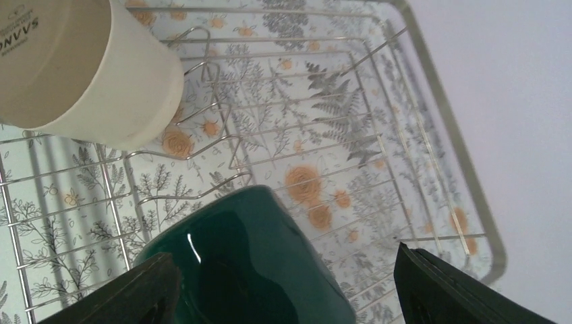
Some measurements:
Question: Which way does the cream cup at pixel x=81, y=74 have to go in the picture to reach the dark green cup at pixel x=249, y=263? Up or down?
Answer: down

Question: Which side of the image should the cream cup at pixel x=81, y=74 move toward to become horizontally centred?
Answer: right

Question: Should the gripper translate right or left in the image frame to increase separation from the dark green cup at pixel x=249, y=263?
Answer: right

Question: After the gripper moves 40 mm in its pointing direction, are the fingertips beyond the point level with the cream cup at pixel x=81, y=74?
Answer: no

